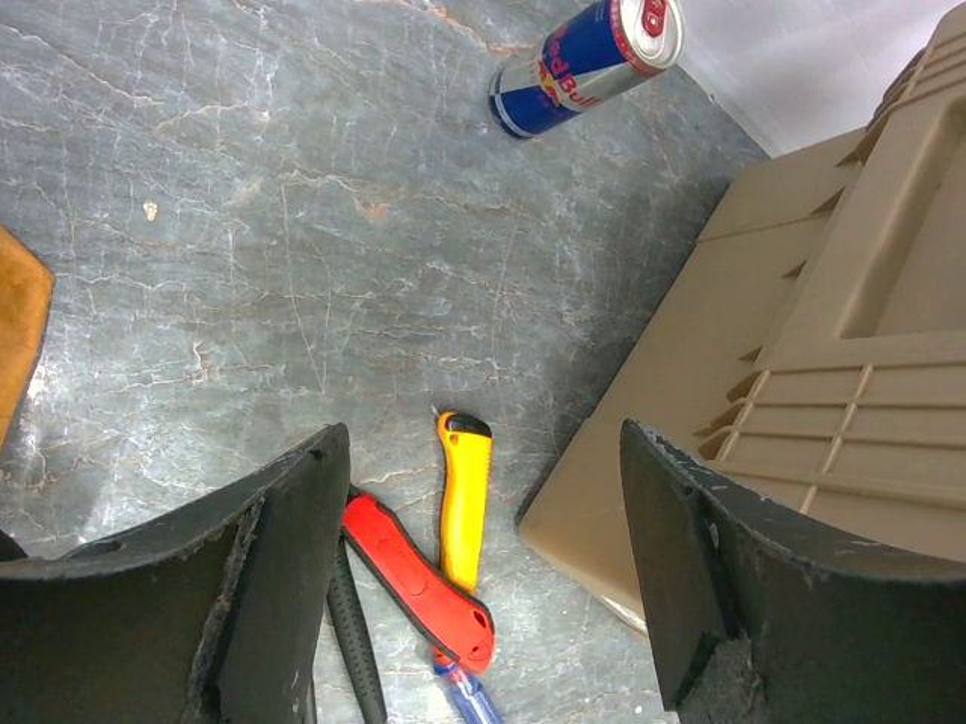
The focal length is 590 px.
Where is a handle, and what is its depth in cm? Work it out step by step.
Location: (447, 614)
Endpoints: (398, 604), (433, 569)
Span in the image = sqrt((433 - 398)**2 + (604 - 569)**2) = 49 px
Real span ~ 3.0 cm
Distance = focal length * real span / span in the image = 590 * 3.0 / 49 = 36.1 cm
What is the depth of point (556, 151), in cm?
45.6
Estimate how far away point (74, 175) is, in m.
0.293
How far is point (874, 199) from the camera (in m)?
0.306
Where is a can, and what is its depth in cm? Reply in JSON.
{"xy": [615, 44], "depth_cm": 32.0}
